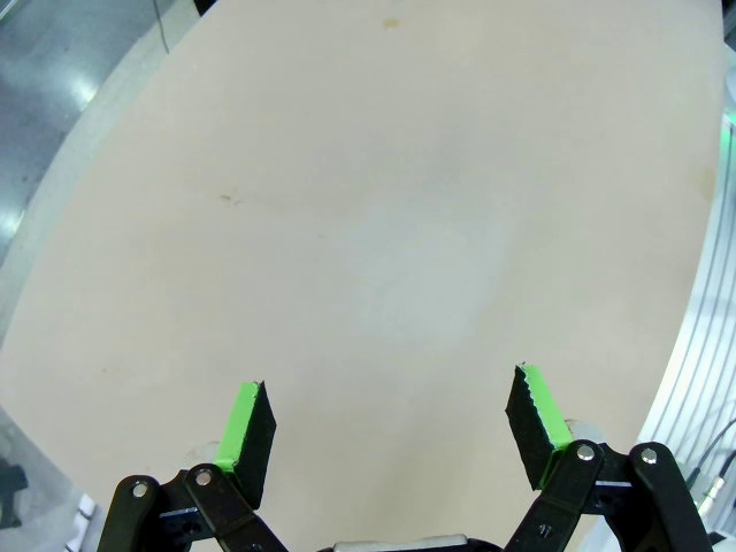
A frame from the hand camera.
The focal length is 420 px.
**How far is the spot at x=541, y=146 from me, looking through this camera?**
35.6 cm, roughly.

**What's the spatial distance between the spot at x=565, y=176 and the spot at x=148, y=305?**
I get 39.9 cm.

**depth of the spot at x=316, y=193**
Around 35.2 cm.

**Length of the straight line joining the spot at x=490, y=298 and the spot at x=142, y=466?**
approx 34.7 cm

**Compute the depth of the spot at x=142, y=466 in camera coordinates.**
31.9 cm or so.

